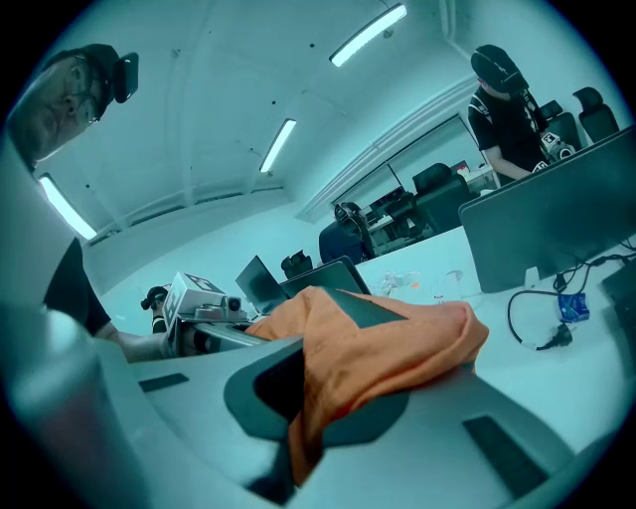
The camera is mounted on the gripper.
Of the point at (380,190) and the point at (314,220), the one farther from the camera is the point at (314,220).
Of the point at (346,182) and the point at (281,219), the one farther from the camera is the point at (281,219).
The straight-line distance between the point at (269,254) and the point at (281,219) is 1.02m.
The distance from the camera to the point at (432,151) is 2.10m.
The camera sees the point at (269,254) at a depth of 3.13m.
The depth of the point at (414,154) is 2.34m.
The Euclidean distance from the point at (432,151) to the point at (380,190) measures 1.37m.
